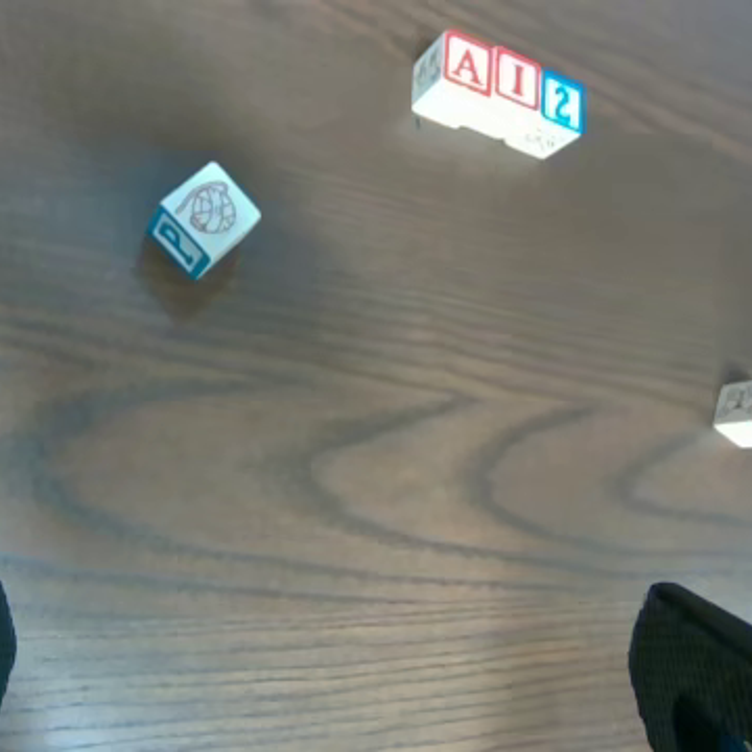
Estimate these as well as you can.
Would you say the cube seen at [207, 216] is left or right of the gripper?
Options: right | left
left

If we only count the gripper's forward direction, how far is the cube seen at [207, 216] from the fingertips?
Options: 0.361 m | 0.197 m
0.197 m

